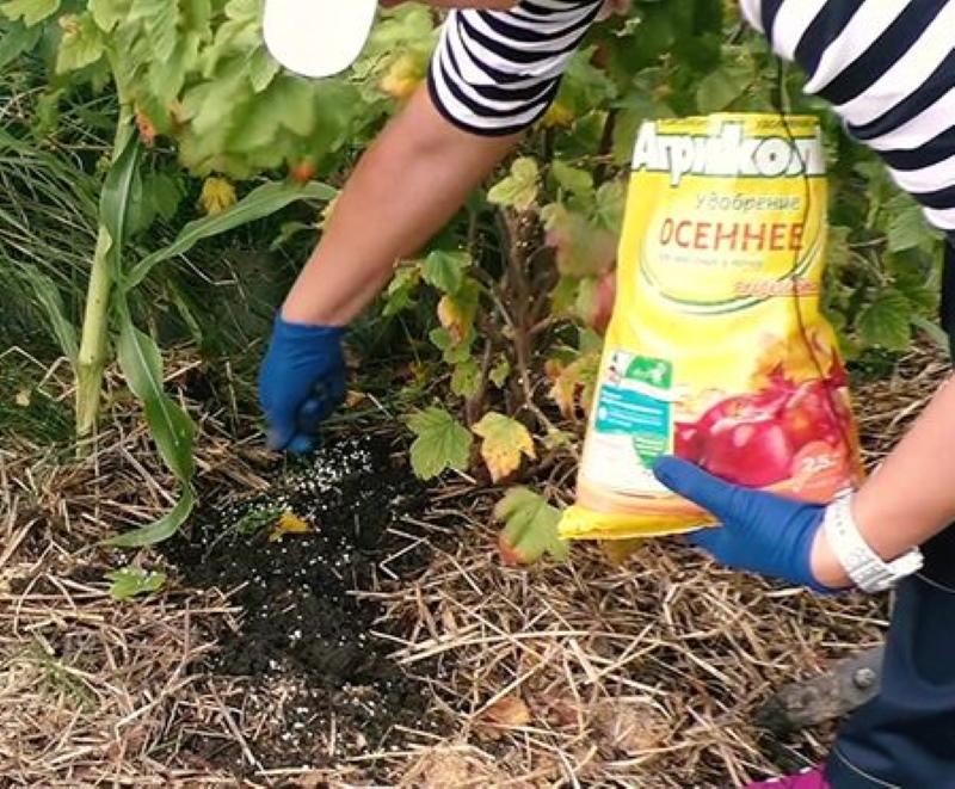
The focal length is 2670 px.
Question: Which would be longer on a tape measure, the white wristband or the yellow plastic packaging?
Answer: yellow plastic packaging

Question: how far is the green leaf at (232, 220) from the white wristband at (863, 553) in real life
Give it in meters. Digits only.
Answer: 0.84

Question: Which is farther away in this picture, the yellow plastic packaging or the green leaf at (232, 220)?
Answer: green leaf

